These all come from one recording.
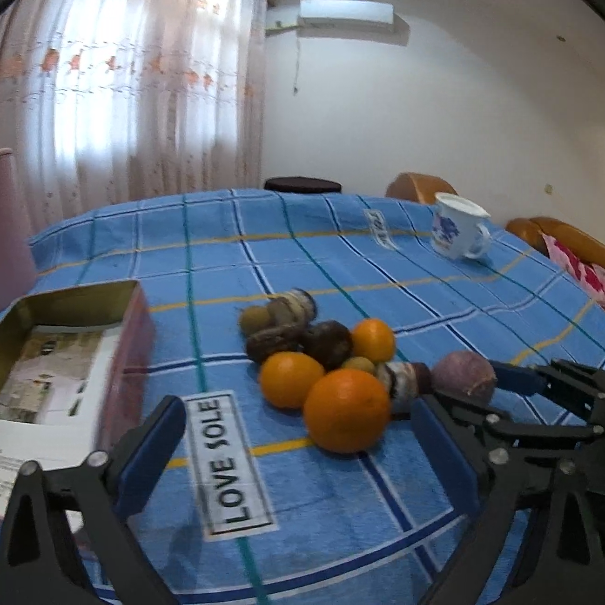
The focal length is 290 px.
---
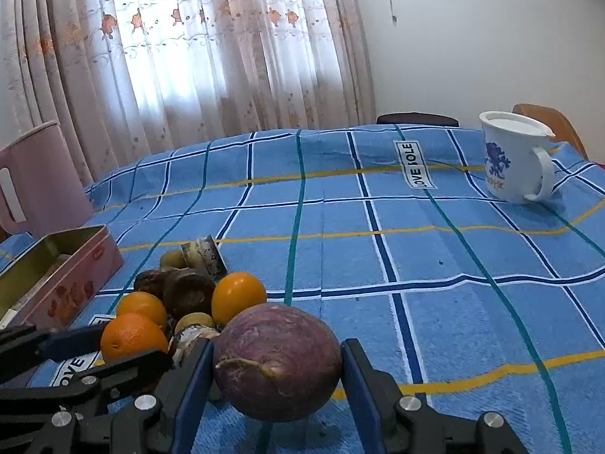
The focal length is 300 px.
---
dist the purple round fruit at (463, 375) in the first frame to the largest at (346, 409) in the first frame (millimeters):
75
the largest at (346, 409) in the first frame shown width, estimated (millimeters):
45
